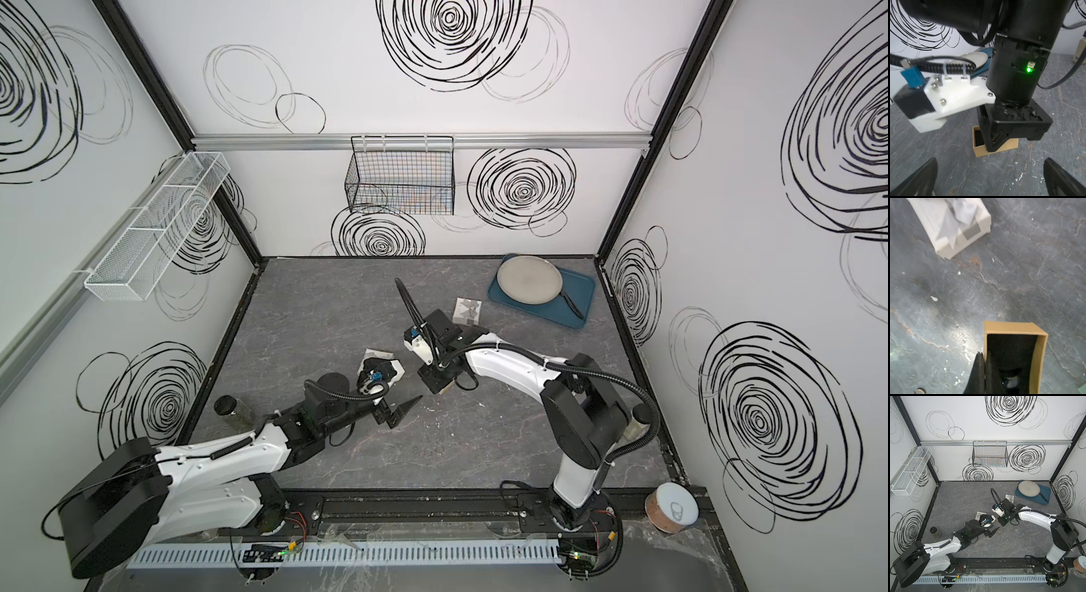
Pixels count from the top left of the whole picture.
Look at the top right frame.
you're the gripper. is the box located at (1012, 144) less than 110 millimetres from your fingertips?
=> No.
